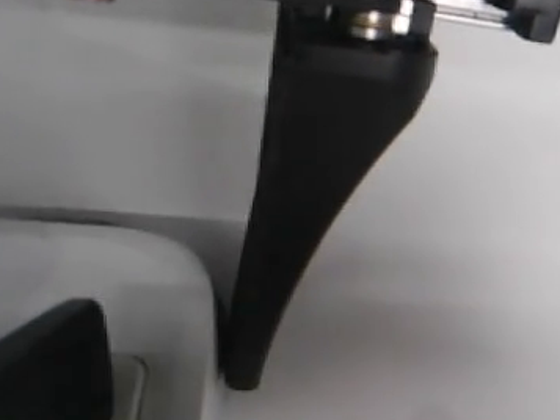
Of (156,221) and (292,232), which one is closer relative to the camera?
(292,232)

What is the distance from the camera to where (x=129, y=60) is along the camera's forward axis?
184 millimetres

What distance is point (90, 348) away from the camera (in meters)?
0.117

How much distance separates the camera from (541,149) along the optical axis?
178 mm

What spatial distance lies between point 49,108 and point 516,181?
10.7cm

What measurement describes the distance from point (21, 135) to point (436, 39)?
0.099 metres

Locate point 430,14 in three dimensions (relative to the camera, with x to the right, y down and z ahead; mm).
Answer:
(24, -31, 120)

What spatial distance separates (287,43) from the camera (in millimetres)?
113

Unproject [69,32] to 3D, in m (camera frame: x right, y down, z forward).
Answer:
(-0.049, -0.042, 0.186)

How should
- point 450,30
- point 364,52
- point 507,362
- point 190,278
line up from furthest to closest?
point 450,30
point 507,362
point 190,278
point 364,52

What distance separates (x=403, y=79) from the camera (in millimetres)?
113

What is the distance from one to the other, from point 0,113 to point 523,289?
122mm

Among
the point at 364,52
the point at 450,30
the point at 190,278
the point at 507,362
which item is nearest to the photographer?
the point at 364,52

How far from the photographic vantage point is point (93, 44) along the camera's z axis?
0.185 metres

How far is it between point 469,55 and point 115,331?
107 millimetres

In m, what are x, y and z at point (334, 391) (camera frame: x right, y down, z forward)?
(0.011, 0.037, 0.160)

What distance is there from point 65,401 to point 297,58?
0.057 metres

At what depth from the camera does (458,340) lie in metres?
0.163

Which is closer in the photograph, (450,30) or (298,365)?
(298,365)

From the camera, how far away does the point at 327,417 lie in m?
0.159

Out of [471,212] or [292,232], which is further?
[471,212]

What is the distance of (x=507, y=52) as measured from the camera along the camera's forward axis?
0.186 m

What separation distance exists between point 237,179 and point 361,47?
0.222 ft
